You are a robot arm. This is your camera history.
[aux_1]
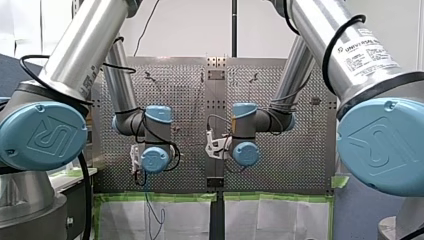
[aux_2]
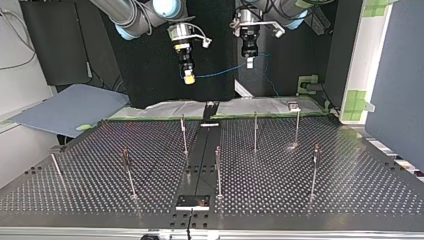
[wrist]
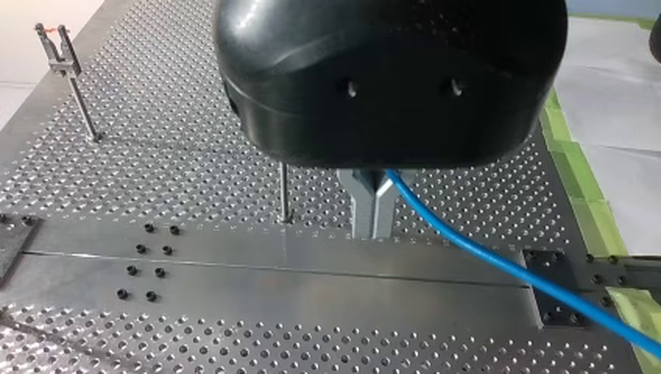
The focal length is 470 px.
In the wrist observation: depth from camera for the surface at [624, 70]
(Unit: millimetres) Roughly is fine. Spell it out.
Eight hundred seventy-one millimetres

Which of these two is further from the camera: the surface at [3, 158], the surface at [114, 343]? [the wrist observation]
The surface at [3, 158]

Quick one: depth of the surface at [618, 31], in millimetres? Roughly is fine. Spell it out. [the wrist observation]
Nine hundred sixty-nine millimetres

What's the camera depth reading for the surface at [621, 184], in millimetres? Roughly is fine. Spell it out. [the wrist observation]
Six hundred sixty-three millimetres

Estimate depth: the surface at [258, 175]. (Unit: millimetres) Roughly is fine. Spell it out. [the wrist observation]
Six hundred thirty-six millimetres

